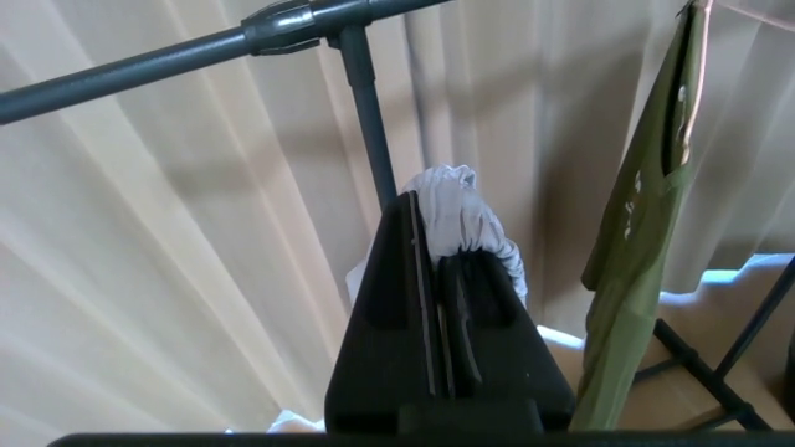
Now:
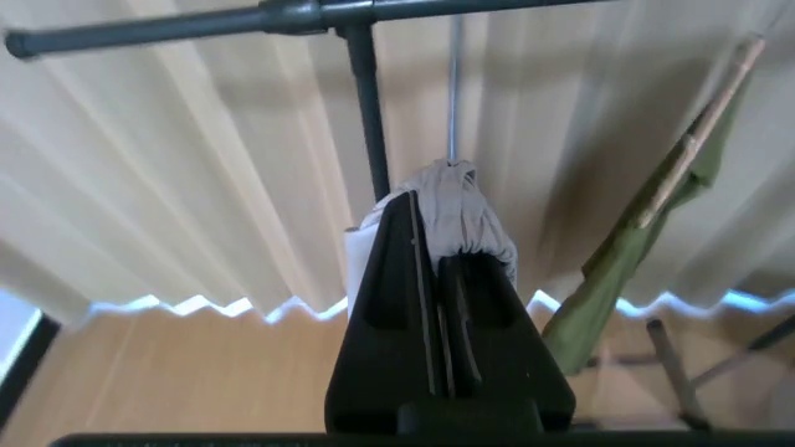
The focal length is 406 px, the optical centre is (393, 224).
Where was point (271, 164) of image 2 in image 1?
[239, 254]
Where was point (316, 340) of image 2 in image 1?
out of view
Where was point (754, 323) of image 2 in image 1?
[734, 295]
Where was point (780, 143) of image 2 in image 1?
[713, 114]
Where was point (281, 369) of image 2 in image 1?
out of view
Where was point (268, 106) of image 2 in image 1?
[228, 187]
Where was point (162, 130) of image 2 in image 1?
[106, 244]
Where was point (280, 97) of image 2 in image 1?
[240, 174]
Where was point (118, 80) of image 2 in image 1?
[46, 195]
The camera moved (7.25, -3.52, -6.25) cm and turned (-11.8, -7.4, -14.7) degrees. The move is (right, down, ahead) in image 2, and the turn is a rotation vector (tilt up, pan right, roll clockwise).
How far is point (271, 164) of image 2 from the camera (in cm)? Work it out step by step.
Same point in image 1: (239, 254)
Lens distortion: small
With the camera's turn undone = (239, 254) rotated by (11.8, 7.4, 14.7) degrees = (302, 139)
Shift in x = 302 - 271 = 31 px
Pixels from centre = 302 - 393 = -91 px
Depth = (focal length · move right - pixels from centre · move ahead) / shift = (406 · 7.25 - (-91) · (-6.25)) / 31 = (2943.5 - 568.75) / 31 = 2374.75 / 31 = 76.6 cm
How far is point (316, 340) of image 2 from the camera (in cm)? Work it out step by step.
Same point in image 1: out of view, so can't triangulate
Estimated depth ≈ 133.4 cm
